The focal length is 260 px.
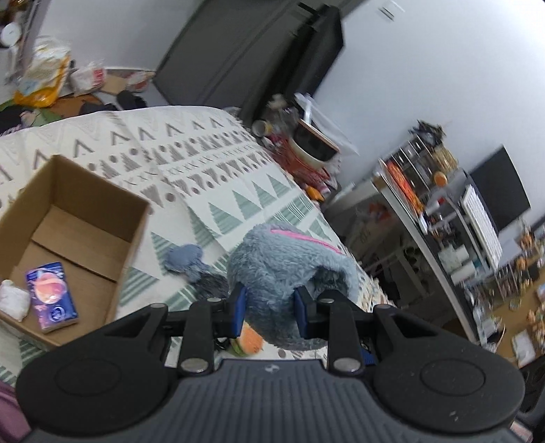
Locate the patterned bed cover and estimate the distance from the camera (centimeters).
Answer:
(218,161), 57.6 centimeters

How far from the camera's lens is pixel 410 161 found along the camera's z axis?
2.866 feet

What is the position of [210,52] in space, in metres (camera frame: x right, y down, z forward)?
(-0.342, -0.942, 1.198)

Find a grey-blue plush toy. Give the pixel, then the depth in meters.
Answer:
(284, 267), 0.136 meters

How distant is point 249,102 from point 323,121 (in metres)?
0.266

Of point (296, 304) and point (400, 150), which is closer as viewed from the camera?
point (296, 304)

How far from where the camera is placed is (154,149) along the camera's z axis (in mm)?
468

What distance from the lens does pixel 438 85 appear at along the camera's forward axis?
0.807 metres

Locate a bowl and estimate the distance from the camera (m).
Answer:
[314,147], 0.733 m

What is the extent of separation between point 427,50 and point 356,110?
1.471 ft

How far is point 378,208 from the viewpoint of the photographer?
40.10 inches

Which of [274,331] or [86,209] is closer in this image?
[274,331]

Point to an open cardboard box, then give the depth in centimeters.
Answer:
(64, 246), 25.2 centimeters

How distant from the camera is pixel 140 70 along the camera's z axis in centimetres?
123.7

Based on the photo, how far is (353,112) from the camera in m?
1.026

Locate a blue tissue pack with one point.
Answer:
(50, 296)

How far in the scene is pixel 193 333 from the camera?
2.95 inches

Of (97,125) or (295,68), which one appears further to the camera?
(295,68)

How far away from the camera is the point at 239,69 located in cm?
117.5

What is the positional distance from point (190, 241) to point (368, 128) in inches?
36.81

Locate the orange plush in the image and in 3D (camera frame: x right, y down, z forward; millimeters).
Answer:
(251, 339), at (-29, 158, 323)

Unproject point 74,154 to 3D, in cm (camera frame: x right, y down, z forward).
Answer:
(-32.8, -11.3, 32.8)

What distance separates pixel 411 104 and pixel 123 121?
40.80 inches
